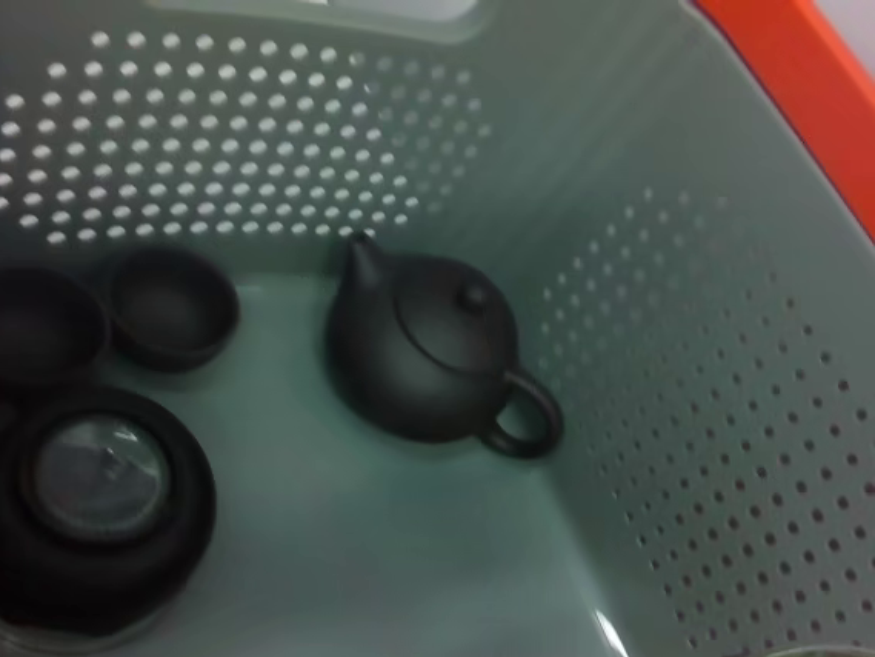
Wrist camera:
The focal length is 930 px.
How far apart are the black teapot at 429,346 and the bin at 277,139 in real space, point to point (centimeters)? 9.2 centimeters
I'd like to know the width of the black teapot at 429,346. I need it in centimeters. 8.5 centimeters
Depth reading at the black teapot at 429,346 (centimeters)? 34.6 centimeters
